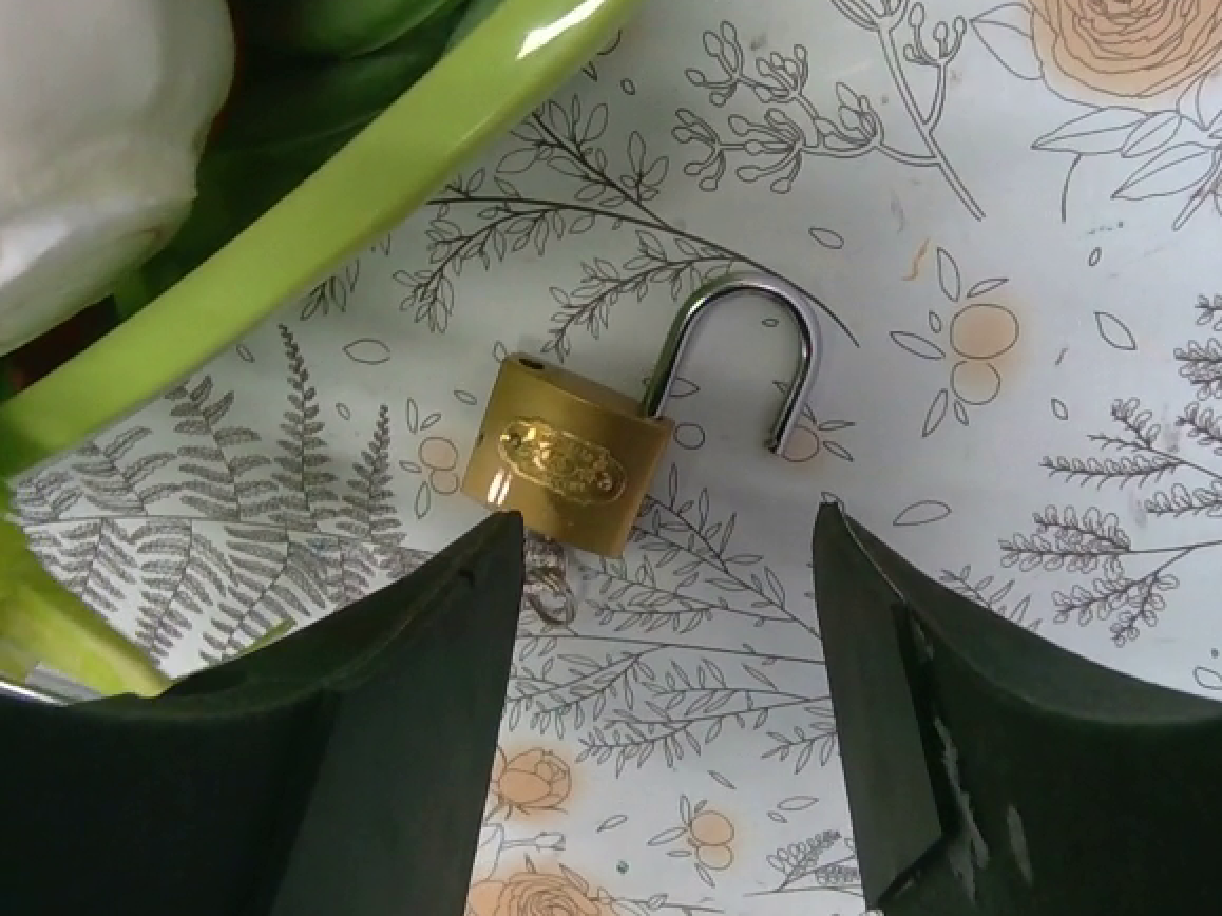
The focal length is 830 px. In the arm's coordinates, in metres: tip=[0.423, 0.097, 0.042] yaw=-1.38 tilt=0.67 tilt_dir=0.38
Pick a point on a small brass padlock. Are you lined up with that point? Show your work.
Small brass padlock: at (560, 463)
Going straight down, the gripper lands at: (689, 487)
Error right in the image ≈ -0.024 m
Error up in the image ≈ 0.008 m
Image right, in the arm's axes = (cos(yaw), sin(yaw)) = (cos(-1.38), sin(-1.38)) = (0.190, -0.982)
Image up, in the arm's axes = (-sin(yaw), cos(yaw)) = (0.982, 0.190)
Move = error right · image right + error up · image up = -0.024 · (0.190, -0.982) + 0.008 · (0.982, 0.190) = (0.003, 0.025) m
Goal = tip + move = (0.423, 0.097) + (0.003, 0.025) = (0.426, 0.122) m
Length of the move = √(0.003² + 0.025²) = 0.025 m
Lined up (within 0.02 m)? 0.025 ≥ 0.02, so no
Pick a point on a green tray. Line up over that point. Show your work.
Green tray: at (423, 163)
Going straight down, the gripper lands at: (689, 487)
Error right in the image ≈ -0.017 m
Error up in the image ≈ 0.059 m
Image right, in the arm's axes = (cos(yaw), sin(yaw)) = (cos(-1.38), sin(-1.38)) = (0.190, -0.982)
Image up, in the arm's axes = (-sin(yaw), cos(yaw)) = (0.982, 0.190)
Move = error right · image right + error up · image up = -0.017 · (0.190, -0.982) + 0.059 · (0.982, 0.190) = (0.055, 0.028) m
Goal = tip + move = (0.423, 0.097) + (0.055, 0.028) = (0.478, 0.125) m
Length of the move = √(0.055² + 0.028²) = 0.062 m
Lined up to begin with (within 0.02 m)? 0.062 ≥ 0.02, so no
